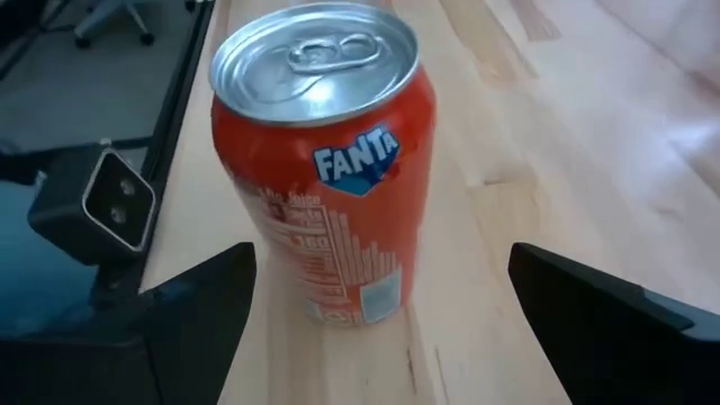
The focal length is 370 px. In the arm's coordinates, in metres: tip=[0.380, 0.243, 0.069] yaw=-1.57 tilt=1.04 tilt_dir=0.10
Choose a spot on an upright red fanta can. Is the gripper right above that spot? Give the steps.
Upright red fanta can: at (326, 169)
Going straight down, the gripper lands at: (406, 341)
Error right in the picture ≈ -0.012 m
Error up in the picture ≈ 0.005 m
Picture right, in the arm's axes = (cos(yaw), sin(yaw)) = (cos(-1.57), sin(-1.57)) = (0.001, -1.000)
Picture up, in the arm's axes = (-sin(yaw), cos(yaw)) = (1.000, 0.001)
Move = error right × picture right + error up × picture up = -0.012 × (0.001, -1.000) + 0.005 × (1.000, 0.001) = (0.005, 0.012) m
Target = tip + move = (0.380, 0.243) + (0.005, 0.012) = (0.385, 0.255) m
Distance to move = √(0.005² + 0.012²) = 0.013 m
Lined up (within 0.02 m)? 0.013 < 0.02, so yes
